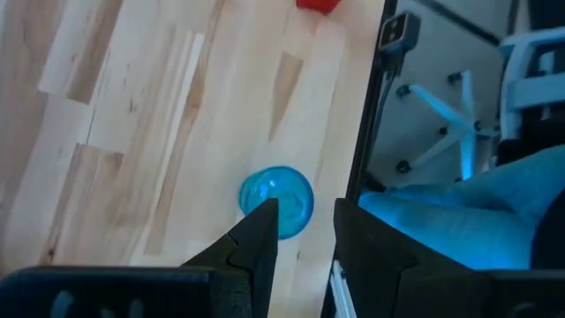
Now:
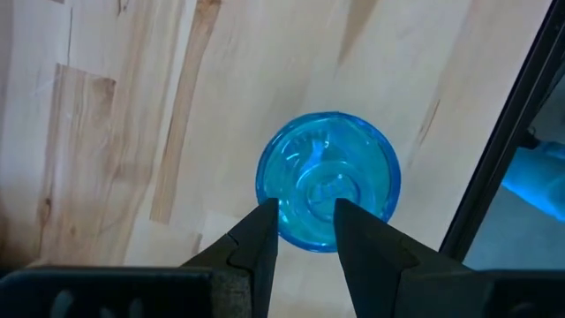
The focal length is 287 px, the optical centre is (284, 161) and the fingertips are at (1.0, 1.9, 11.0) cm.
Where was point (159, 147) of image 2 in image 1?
[154, 200]
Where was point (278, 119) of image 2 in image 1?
[236, 177]
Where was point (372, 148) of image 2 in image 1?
[299, 183]
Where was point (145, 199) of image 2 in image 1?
[141, 239]
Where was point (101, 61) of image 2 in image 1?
[114, 141]
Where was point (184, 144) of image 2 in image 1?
[172, 197]
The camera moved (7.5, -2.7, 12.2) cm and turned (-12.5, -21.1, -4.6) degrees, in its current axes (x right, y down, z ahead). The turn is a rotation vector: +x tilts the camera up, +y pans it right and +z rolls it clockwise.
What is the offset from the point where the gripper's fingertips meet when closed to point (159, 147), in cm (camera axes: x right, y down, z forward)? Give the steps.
Same point in image 1: (154, 200)
Lens distortion: small
With the camera's turn undone = (154, 200) rotated by (12.5, 21.1, 4.6) degrees = (268, 130)
Disparity in x = 268 − 159 = 109 px
Pixels from centre = 268 − 284 = -16 px
Depth = (focal length × move right − pixels from centre × move ahead) ÷ disparity = (287 × 7.5 − (-16) × 12.2) ÷ 109 = (2152.5 − (-195.2)) ÷ 109 = 2347.7 ÷ 109 = 21.5 cm
Right of the camera = (x − centre x) × depth ÷ focal length = (159 − 284) × 21.5 ÷ 287 = -9.4 cm
Down from the camera = (y − centre y) × depth ÷ focal length = (147 − 161) × 21.5 ÷ 287 = -1.0 cm
Offset = (right, down, depth) − fingertips = (-9.4, -1.0, 21.5) − (1.0, 1.9, 11.0) = (-10.4, -2.9, 10.5) cm
Would closing now pinch that exact spot? no
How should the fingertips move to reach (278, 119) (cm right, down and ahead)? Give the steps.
Same point in image 1: (236, 177)
Lens distortion: small
With the camera's turn undone = (236, 177) rotated by (12.5, 21.1, 4.6) degrees = (345, 114)
Disparity in x = 345 − 278 = 67 px
Pixels from centre = 345 − 284 = 61 px
Depth = (focal length × move right − pixels from centre × move ahead) ÷ disparity = (287 × 7.5 − 61 × 12.2) ÷ 67 = (2152.5 − 744.2) ÷ 67 = 1408.3 ÷ 67 = 21.0 cm
Right of the camera = (x − centre x) × depth ÷ focal length = (278 − 284) × 21.0 ÷ 287 = -0.4 cm
Down from the camera = (y − centre y) × depth ÷ focal length = (119 − 161) × 21.0 ÷ 287 = -3.1 cm
Offset = (right, down, depth) − fingertips = (-0.4, -3.1, 21.0) − (1.0, 1.9, 11.0) = (-1.4, -5.0, 10.0) cm
Would closing now pinch that exact spot? no
